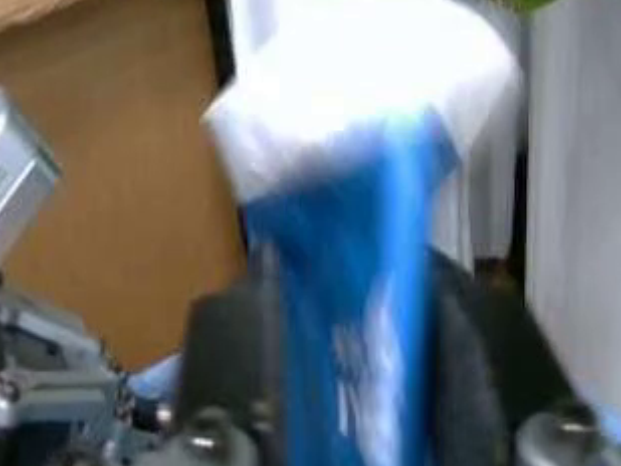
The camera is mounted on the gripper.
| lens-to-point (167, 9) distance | 29.2 inches |
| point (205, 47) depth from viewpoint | 31.0 inches |
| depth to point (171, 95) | 30.5 inches |
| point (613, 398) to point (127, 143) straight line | 21.3 inches |
